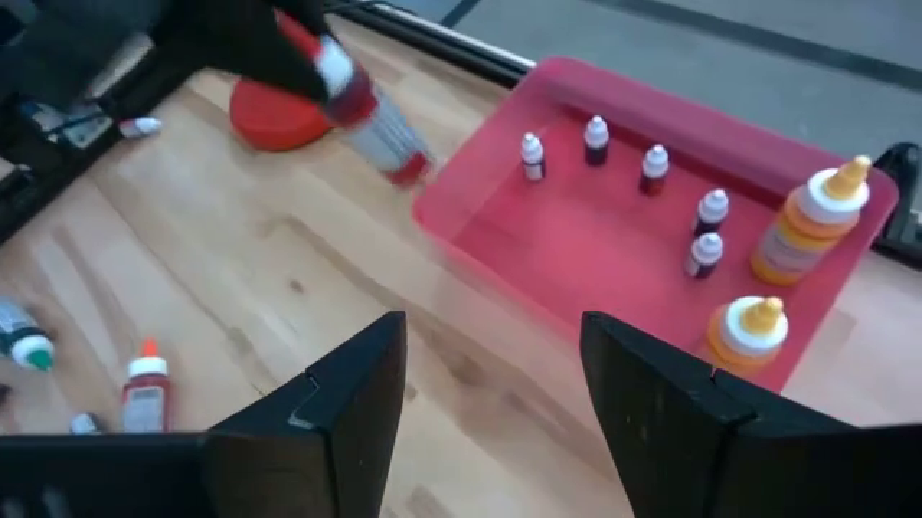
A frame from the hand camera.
Q1. width of the orange bottle at pixel (821, 210)?
1) 6 cm
2) 4 cm
A1. 2

Q2. Judging from the image, how far is the tray at pixel (574, 242) from the tiny bottle at pixel (146, 396)?
1) 77 cm
2) 37 cm
3) 17 cm
A2. 2

Q3. When you look at this picture and think about how far things are from the camera, which would you say is nearer, the orange bottle at pixel (821, 210) or the tray?
1) the orange bottle
2) the tray
A3. 1

